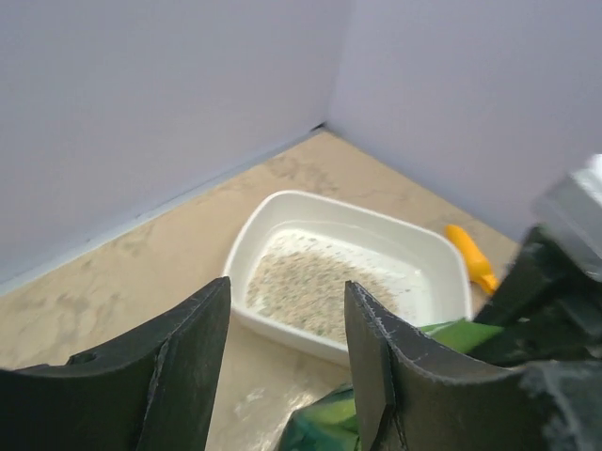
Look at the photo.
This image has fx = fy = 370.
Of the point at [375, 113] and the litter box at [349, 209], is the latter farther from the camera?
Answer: No.
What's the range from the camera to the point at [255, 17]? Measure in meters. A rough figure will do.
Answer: 0.64
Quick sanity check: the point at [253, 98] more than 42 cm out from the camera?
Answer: Yes.
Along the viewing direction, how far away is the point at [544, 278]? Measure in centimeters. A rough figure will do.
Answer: 18
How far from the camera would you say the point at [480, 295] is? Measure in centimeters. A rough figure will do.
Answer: 66
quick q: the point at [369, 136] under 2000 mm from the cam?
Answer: Yes.
